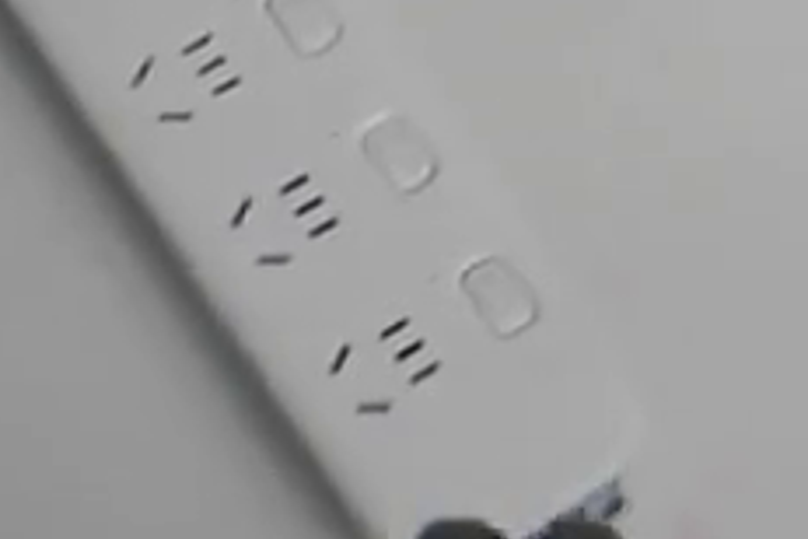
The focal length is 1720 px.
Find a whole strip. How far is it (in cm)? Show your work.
Pixel: (253, 99)
Endpoints: (139, 196), (369, 43)
Size in the image = sqrt((369 - 139)^2 + (196 - 43)^2) = 276 px
True size: about 6.8 cm
Distance from the camera = focal length * true size / size in the image = 1720 * 6.8 / 276 = 42.4 cm
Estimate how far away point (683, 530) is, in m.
0.422
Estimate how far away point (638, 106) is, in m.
0.453
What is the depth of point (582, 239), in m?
0.440
